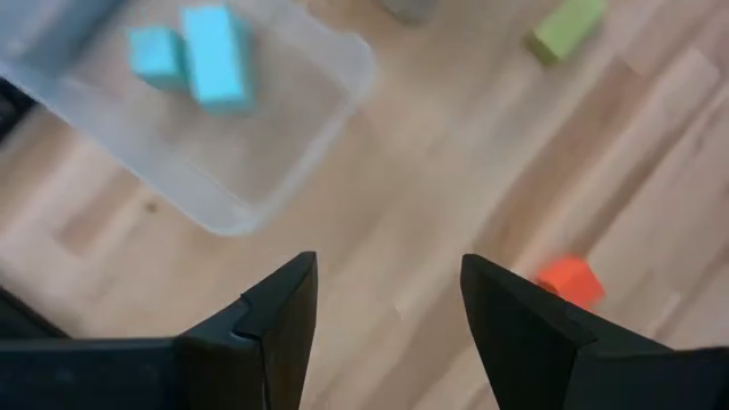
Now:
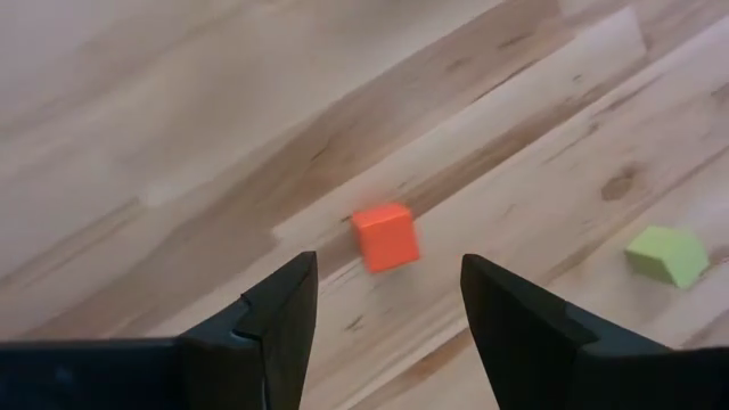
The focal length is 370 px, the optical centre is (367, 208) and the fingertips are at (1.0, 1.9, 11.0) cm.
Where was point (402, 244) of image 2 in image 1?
[589, 286]
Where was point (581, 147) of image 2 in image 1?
[695, 162]
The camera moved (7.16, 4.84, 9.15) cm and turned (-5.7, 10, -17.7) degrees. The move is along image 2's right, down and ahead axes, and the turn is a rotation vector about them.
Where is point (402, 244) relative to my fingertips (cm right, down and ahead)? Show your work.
In image 1: (589, 286)
Lens distortion: small
Corrected for the turn = (589, 286) rotated by (5.7, -10, 17.7) degrees = (481, 292)
Shift in x = 481 - 402 = 79 px
Pixels from centre = 481 - 367 = 114 px
Depth = (focal length * move right - pixels from centre * move ahead) / shift = (370 * 7.16 - 114 * 9.15) / 79 = (2649.2 - 1043.1) / 79 = 1606.1 / 79 = 20.3 cm
Right of the camera = (x - centre x) * depth / focal length = (402 - 367) * 20.3 / 370 = 1.9 cm
Down from the camera = (y - centre y) * depth / focal length = (244 - 208) * 20.3 / 370 = 2.0 cm
From the fingertips = (right, down, depth) - fingertips = (1.9, 2.0, 20.3) - (1.0, 1.9, 11.0) = (0.9, 0.1, 9.3) cm
Would the fingertips close on that exact spot? no
